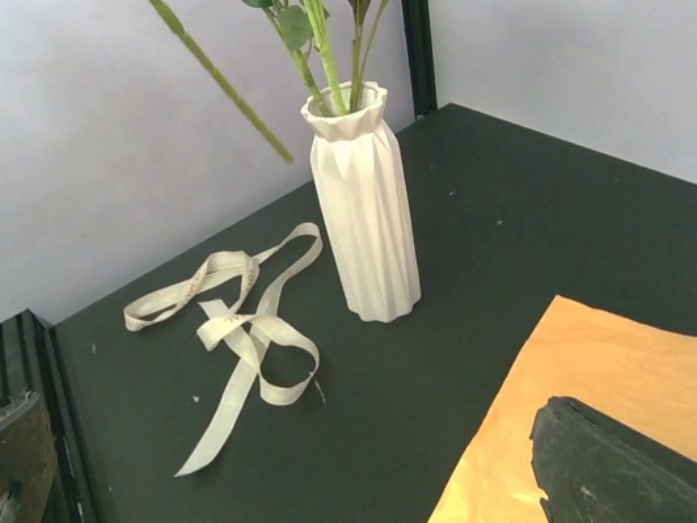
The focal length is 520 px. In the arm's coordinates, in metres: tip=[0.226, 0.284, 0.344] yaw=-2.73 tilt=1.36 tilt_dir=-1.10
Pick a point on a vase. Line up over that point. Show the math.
Vase: at (357, 160)
Spot straight below the gripper: below the picture
Error right in the picture ≈ 0.023 m
Error up in the picture ≈ 0.323 m
Picture right, in the arm's axes = (cos(yaw), sin(yaw)) = (cos(-2.73), sin(-2.73)) = (-0.916, -0.400)
Picture up, in the arm's axes = (-sin(yaw), cos(yaw)) = (0.400, -0.916)
Move = error right × picture right + error up × picture up = 0.023 × (-0.916, -0.400) + 0.323 × (0.400, -0.916) = (0.108, -0.305) m
Target = tip + move = (0.226, 0.284) + (0.108, -0.305) = (0.334, -0.021) m
Distance to move = √(0.108² + (-0.305)²) = 0.324 m
Lined up already (within 0.02 m)? 0.324 ≥ 0.02, so no
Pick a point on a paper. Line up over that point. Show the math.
Paper: at (637, 371)
Spot straight below the gripper: below the picture
Error right in the picture ≈ 0.216 m
Error up in the picture ≈ 0.218 m
Picture right, in the arm's axes = (cos(yaw), sin(yaw)) = (cos(-2.73), sin(-2.73)) = (-0.916, -0.400)
Picture up, in the arm's axes = (-sin(yaw), cos(yaw)) = (0.400, -0.916)
Move = error right × picture right + error up × picture up = 0.216 × (-0.916, -0.400) + 0.218 × (0.400, -0.916) = (-0.111, -0.286) m
Target = tip + move = (0.226, 0.284) + (-0.111, -0.286) = (0.115, -0.002) m
Distance to move = √((-0.111)² + (-0.286)²) = 0.307 m
Lined up already (within 0.02 m)? 0.307 ≥ 0.02, so no
